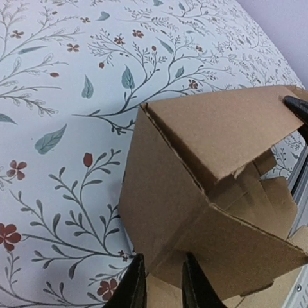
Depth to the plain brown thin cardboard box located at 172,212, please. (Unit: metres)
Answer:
0.092
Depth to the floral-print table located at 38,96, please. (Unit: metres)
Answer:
0.160
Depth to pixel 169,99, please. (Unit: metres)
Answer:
0.104
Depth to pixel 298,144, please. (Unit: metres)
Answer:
0.353
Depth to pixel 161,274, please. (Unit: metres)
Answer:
0.119
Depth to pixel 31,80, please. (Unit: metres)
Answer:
0.161
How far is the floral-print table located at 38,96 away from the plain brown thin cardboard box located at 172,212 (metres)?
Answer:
0.144
